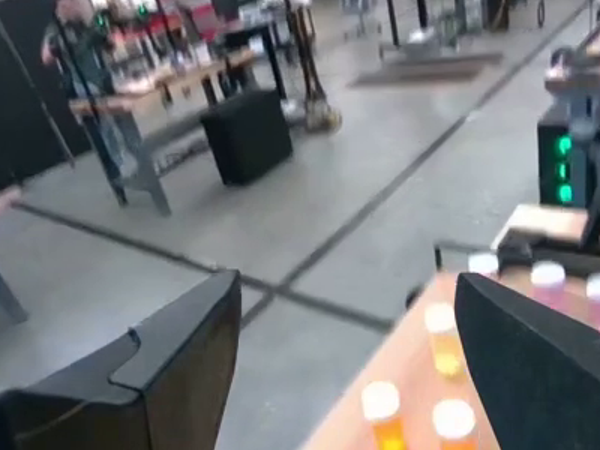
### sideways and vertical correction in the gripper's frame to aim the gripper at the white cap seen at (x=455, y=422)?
Right 82 millimetres and down 183 millimetres

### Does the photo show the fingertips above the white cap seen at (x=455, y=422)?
Yes

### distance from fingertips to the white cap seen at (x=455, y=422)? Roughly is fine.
Around 253 millimetres

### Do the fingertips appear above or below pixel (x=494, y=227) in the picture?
Below

